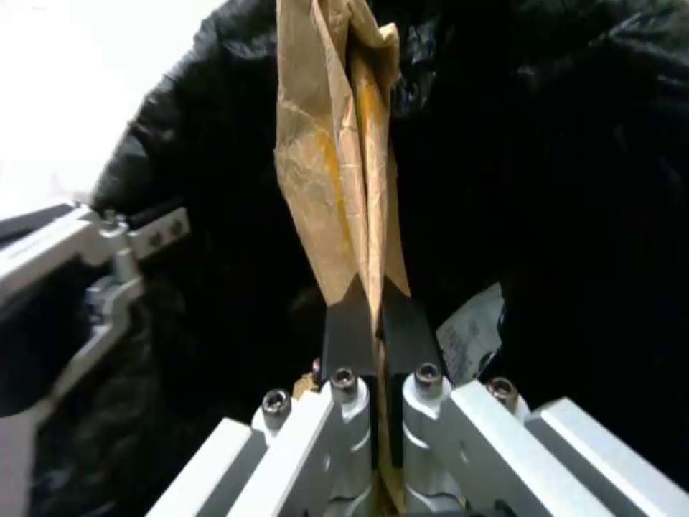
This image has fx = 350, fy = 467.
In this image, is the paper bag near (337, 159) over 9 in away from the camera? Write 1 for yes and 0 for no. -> 0
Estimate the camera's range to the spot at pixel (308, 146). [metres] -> around 0.135 m
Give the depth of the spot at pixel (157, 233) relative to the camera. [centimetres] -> around 18.4 cm
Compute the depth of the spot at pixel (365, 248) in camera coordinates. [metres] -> around 0.119 m
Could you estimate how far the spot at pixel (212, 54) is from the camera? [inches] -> around 7.3 in
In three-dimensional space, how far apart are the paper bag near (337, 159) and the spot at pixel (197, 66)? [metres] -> around 0.104 m
